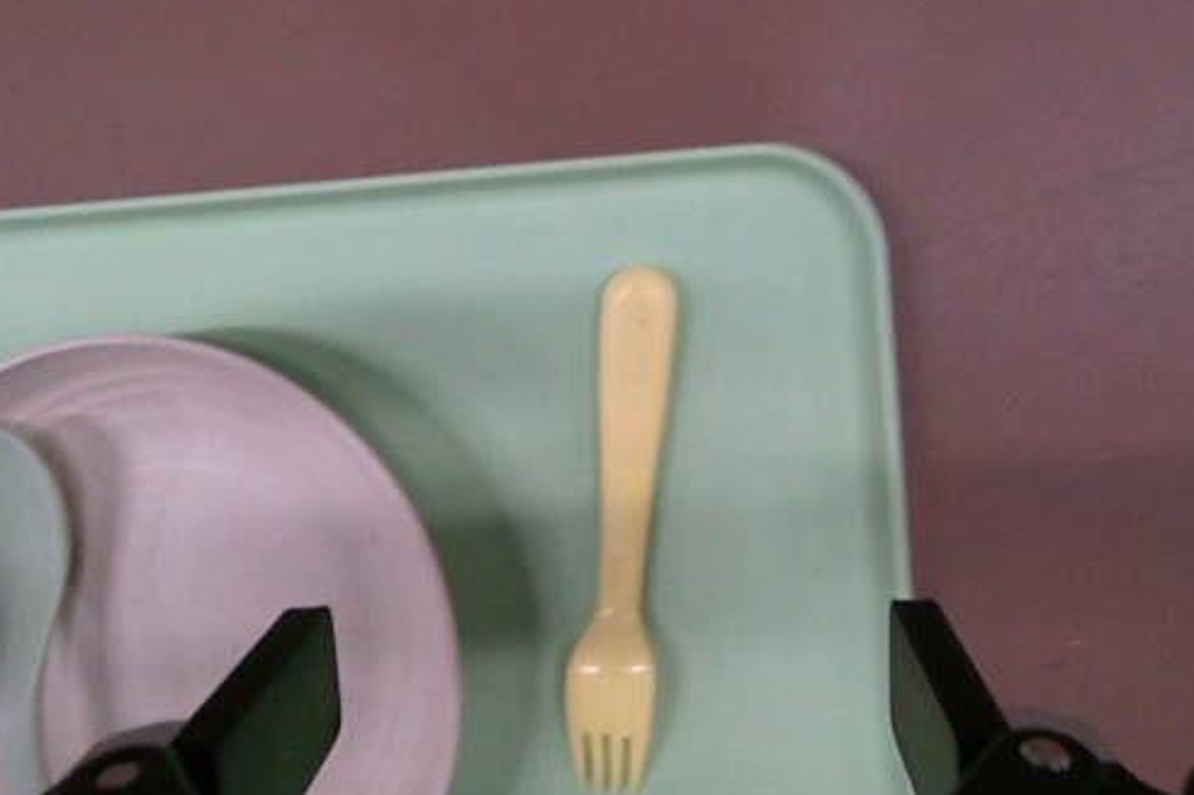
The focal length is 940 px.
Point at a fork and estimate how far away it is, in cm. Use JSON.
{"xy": [628, 506], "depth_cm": 28.2}
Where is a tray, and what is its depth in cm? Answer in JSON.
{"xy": [383, 239], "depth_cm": 29.1}
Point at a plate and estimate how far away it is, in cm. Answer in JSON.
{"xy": [237, 543], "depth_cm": 28.8}
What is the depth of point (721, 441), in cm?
28.1
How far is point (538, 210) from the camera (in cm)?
28.7
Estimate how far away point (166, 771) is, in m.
0.105
